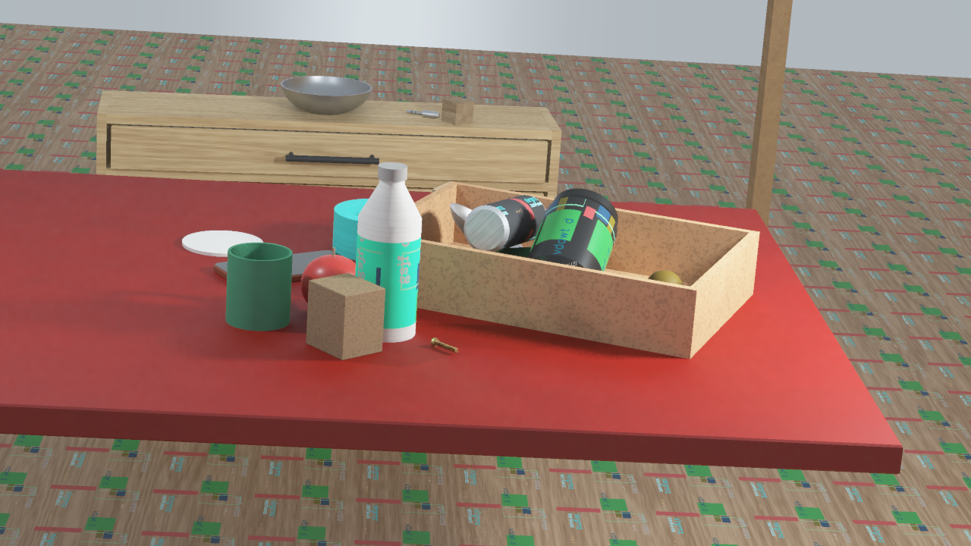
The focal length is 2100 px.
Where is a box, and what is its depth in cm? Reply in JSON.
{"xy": [345, 316], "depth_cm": 210.1}
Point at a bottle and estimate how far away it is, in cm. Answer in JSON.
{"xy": [391, 249], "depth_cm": 214.7}
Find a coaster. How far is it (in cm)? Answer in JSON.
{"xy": [216, 242], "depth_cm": 246.6}
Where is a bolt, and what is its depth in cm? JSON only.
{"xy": [437, 343], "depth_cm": 216.7}
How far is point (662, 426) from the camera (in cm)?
199.7
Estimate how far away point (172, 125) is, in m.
3.595
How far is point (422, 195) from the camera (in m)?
2.745
